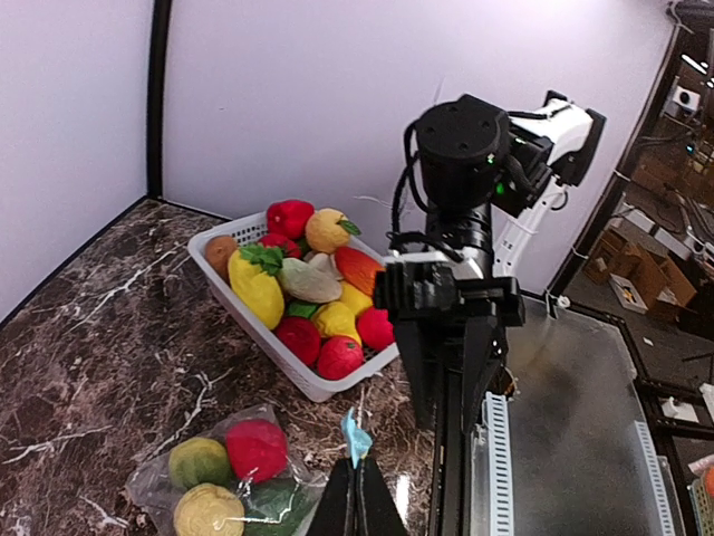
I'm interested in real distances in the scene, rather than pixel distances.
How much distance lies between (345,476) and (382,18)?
2.359 ft

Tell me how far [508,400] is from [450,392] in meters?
0.11

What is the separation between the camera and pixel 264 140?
77.7 centimetres

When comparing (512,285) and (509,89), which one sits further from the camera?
(509,89)

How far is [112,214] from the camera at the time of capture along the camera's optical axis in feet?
2.44

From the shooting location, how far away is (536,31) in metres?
0.54

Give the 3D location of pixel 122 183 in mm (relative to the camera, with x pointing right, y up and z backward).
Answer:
(-511, 195, -751)

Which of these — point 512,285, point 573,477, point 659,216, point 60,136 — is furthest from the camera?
point 659,216

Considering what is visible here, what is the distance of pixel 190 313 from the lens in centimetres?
58.8

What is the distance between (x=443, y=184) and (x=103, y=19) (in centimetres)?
69.4

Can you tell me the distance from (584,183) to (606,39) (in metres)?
0.30

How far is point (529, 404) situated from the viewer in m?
0.59

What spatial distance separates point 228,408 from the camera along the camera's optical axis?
0.48 meters

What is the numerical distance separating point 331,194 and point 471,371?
637 millimetres

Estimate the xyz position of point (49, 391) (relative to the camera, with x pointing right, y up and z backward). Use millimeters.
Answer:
(-416, -170, -403)

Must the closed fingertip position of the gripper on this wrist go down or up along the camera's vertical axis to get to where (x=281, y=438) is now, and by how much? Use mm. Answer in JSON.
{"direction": "down", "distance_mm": 133}

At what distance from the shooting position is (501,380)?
2.036ft

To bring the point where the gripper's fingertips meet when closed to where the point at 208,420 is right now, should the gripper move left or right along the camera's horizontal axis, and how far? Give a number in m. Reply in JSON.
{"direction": "left", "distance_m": 0.185}

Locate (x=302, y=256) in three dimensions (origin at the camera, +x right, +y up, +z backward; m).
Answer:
(-0.076, 0.023, -0.651)

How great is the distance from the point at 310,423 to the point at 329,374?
7.3cm

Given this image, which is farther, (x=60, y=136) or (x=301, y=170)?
(x=301, y=170)

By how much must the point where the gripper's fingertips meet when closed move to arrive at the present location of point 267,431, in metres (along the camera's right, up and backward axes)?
(-0.091, -0.123, -0.296)

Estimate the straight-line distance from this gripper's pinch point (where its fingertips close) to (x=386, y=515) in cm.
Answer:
2.9

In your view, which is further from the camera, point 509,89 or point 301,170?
point 301,170

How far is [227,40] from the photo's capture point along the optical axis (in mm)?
662

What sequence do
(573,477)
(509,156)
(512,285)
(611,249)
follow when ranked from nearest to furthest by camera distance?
(512,285), (509,156), (573,477), (611,249)

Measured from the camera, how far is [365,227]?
2.772 feet
